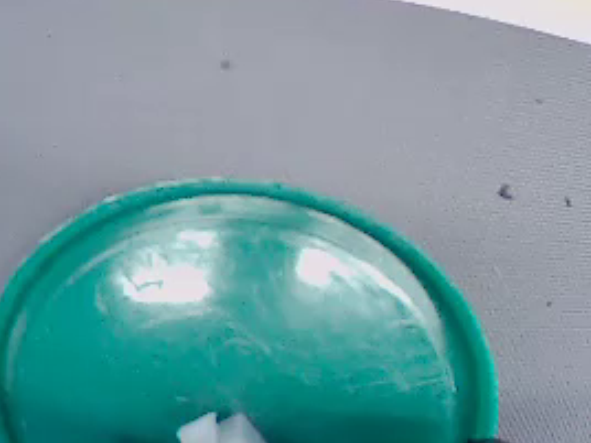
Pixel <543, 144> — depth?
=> 9 cm
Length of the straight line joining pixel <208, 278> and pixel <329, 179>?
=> 2 cm
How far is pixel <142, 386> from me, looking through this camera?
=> 9 cm
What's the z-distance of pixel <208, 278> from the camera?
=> 9 cm
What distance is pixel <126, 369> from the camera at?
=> 9 cm
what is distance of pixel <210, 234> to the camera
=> 9 cm
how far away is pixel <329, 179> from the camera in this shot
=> 9 cm
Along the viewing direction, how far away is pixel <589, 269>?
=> 10 cm
